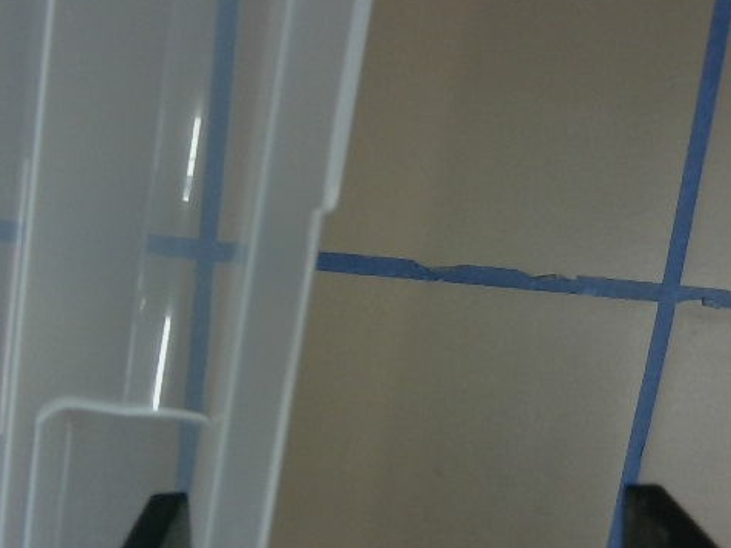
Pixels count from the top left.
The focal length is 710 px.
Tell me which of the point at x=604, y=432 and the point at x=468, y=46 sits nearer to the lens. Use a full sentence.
Of the point at x=604, y=432 and the point at x=468, y=46, the camera is closer to the point at x=468, y=46.
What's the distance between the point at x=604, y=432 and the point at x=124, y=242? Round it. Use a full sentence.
The straight-line distance between the point at x=604, y=432 and the point at x=124, y=242 is 27 centimeters.
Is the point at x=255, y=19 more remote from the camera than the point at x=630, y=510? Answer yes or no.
Yes
